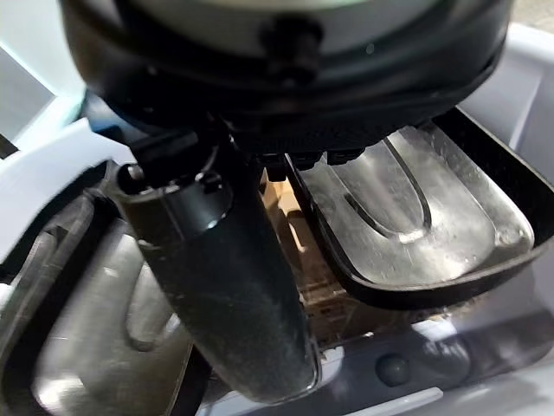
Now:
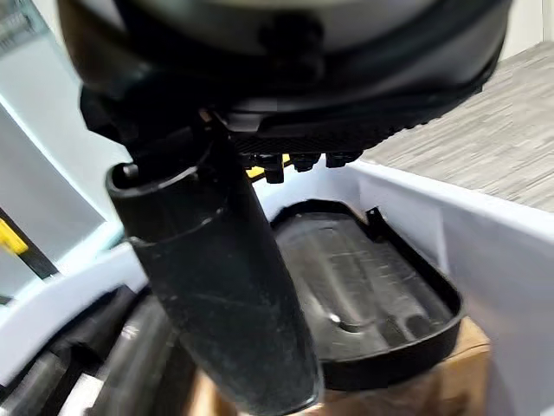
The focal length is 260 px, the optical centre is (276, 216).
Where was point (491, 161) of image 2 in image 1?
hidden
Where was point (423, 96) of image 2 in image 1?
on the gripper
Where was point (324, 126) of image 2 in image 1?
on the gripper
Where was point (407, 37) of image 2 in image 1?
on the gripper
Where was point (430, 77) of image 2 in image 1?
on the gripper
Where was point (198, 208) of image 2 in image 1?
on the gripper
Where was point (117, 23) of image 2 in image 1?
on the gripper
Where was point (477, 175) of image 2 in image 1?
hidden
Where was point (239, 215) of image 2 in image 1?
on the gripper
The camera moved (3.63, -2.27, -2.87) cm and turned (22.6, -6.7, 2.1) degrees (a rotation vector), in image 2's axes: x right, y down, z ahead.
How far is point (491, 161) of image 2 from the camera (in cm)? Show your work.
Same point in image 1: hidden, so can't triangulate
Estimated depth ≈ 89.9 cm
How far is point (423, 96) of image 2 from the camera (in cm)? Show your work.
Same point in image 1: it moves with the camera, so can't triangulate
Estimated depth ≈ 5.4 cm
